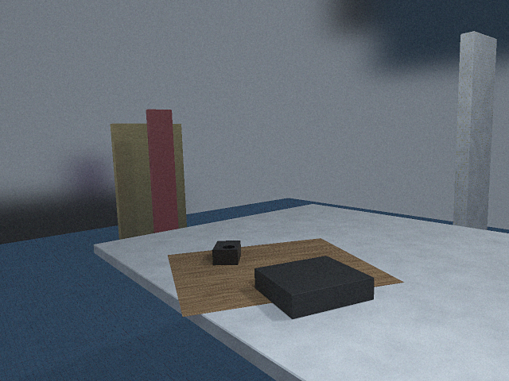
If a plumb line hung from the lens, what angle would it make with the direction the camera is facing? 82°
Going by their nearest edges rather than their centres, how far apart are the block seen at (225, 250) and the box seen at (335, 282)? 160 mm
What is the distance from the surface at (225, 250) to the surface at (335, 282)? 333 mm
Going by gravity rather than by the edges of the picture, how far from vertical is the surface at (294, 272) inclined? 90°
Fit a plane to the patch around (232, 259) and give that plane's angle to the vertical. 0°
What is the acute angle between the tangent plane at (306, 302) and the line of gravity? 0°
